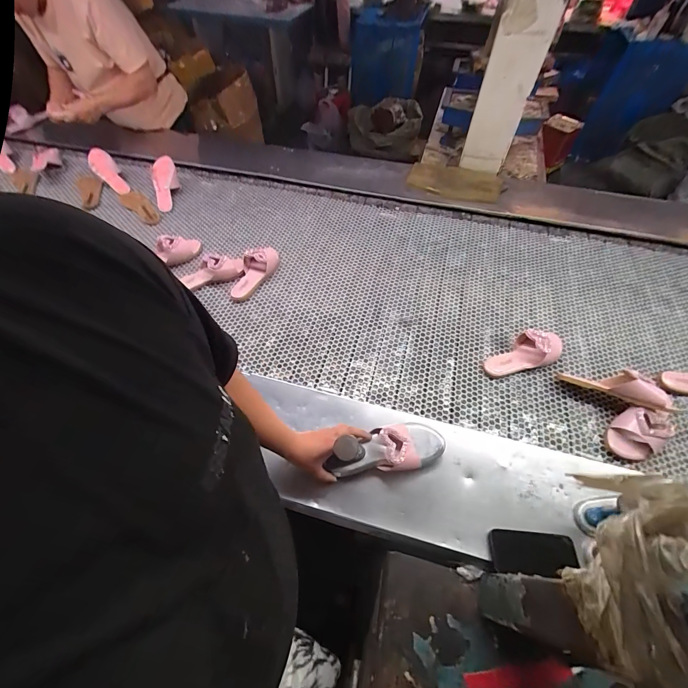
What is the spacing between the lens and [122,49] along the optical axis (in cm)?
120.5

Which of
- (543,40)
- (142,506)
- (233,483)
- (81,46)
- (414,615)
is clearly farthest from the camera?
(81,46)

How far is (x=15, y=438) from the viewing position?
0.148 meters

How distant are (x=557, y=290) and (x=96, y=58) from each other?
1.838 meters

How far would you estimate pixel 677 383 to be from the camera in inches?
31.45

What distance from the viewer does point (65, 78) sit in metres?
1.266

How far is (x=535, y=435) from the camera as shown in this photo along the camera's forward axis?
74.5 cm

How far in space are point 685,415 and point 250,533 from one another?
1.004 m

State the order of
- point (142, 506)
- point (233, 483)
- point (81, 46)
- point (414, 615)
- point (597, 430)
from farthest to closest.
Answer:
point (81, 46)
point (597, 430)
point (414, 615)
point (233, 483)
point (142, 506)

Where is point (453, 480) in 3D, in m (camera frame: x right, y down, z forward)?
(0.227, 0.283, 0.680)

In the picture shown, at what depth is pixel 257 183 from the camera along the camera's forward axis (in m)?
1.359

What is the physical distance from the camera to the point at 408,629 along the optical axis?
0.570 m

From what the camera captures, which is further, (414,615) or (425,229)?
(425,229)

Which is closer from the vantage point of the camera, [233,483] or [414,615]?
[233,483]

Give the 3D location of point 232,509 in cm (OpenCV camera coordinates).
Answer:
(-8.8, 13.0, 25.9)

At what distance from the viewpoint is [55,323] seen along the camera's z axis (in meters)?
0.180

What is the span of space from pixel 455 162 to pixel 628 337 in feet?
3.296

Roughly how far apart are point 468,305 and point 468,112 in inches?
34.73

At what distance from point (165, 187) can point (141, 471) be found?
4.424ft

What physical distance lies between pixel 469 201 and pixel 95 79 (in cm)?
152.2

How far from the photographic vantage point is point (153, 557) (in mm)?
187

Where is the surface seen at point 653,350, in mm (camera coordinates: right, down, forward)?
(833, 18, 882)

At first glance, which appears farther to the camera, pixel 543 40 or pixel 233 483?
pixel 543 40
